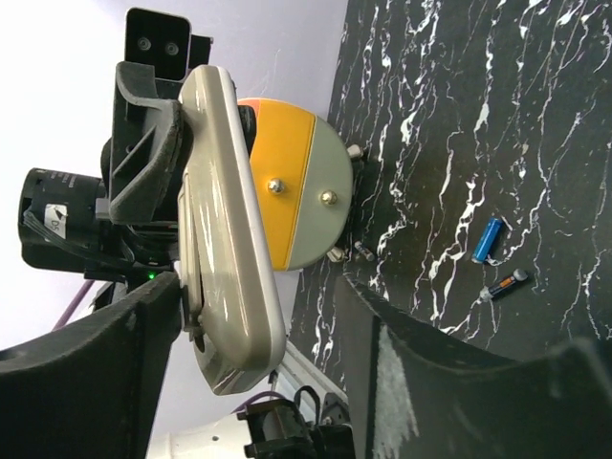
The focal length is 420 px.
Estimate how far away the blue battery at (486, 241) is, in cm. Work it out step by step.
Real size: about 4.3 cm
Edges: (477, 262), (497, 218)
Apparent size = sqrt((497 - 477)^2 + (262 - 218)^2) = 48 px
Depth = focal length * real size / apparent size = 420 * 4.3 / 48 = 37.6 cm
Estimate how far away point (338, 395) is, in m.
0.576
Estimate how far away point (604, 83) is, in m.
0.302
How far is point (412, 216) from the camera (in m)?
0.488
